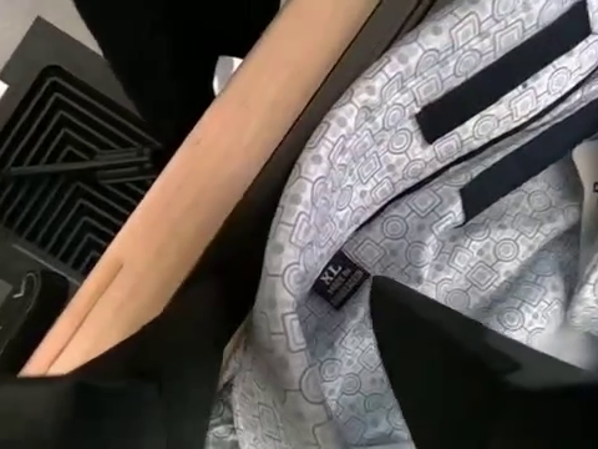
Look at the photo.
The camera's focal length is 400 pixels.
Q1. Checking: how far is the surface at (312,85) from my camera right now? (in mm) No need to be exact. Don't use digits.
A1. one hundred millimetres

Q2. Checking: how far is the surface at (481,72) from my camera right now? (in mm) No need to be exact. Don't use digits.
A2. one hundred seventeen millimetres

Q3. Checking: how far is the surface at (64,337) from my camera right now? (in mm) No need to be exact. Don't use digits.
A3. one hundred seven millimetres

